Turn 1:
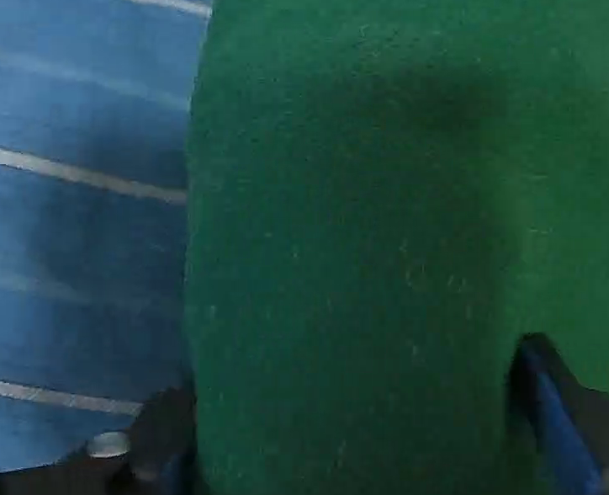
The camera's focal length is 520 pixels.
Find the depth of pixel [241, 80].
Approx. 0.094 m.
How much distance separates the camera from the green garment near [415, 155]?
Approx. 0.091 m.
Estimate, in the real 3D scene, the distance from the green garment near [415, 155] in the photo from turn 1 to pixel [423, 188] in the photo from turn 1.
Approx. 0.006 m.
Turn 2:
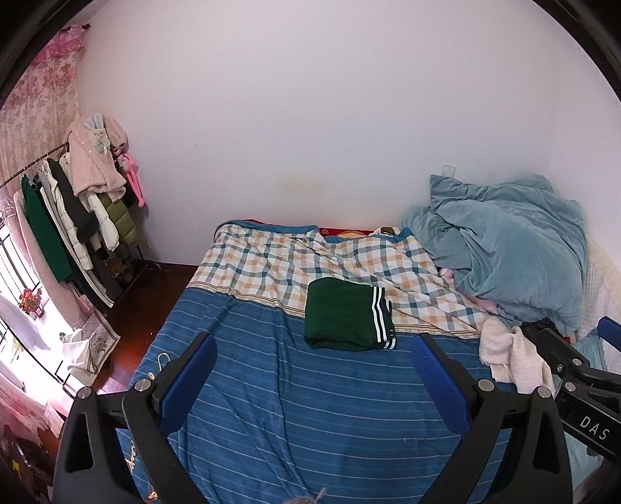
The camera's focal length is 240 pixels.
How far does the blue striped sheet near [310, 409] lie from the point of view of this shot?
Approx. 0.532 m.
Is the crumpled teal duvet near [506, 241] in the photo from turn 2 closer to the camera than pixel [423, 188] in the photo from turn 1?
No.
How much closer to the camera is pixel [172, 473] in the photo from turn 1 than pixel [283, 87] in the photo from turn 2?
0.795 m.
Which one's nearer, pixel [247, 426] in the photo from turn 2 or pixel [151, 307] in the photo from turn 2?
Pixel [247, 426] in the photo from turn 2.
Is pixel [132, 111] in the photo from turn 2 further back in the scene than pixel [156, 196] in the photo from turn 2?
No.
